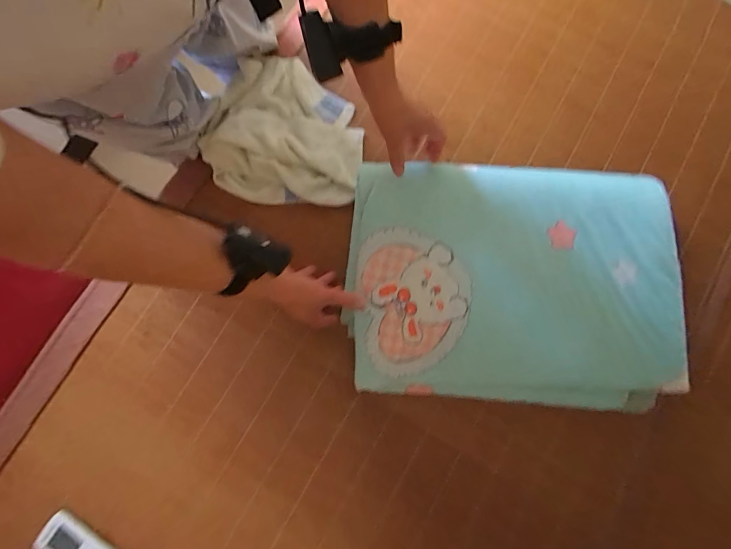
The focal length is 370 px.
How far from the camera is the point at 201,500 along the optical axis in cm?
57.2

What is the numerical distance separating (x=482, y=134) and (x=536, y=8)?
28.2 centimetres

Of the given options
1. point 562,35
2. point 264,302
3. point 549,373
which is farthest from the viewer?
point 562,35

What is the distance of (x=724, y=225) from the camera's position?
65.4 cm

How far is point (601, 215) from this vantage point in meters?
0.549

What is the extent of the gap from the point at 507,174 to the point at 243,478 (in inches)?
24.12

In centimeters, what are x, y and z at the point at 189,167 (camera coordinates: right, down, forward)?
(-30.1, -18.5, 64.9)

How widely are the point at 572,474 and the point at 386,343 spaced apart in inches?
15.30

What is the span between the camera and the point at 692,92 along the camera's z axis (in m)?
0.665

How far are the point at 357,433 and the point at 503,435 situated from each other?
0.797ft

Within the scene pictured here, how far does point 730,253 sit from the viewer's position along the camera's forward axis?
636 mm

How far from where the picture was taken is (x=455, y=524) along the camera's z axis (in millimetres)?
550

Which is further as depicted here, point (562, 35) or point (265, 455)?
point (562, 35)

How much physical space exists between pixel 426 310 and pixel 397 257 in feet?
0.288

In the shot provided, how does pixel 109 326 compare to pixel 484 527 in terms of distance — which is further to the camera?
pixel 109 326

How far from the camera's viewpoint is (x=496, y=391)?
54.7cm

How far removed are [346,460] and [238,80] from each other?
649 mm

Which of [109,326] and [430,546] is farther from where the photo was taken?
[109,326]

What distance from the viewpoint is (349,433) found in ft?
1.927

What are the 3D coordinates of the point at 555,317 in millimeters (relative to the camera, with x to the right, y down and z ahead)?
(278, 62, 534)

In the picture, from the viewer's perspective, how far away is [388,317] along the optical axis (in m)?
0.529

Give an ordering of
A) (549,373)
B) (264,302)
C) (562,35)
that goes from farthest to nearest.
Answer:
1. (562,35)
2. (264,302)
3. (549,373)

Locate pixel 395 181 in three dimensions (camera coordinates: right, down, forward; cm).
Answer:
(4.7, -14.5, 57.0)
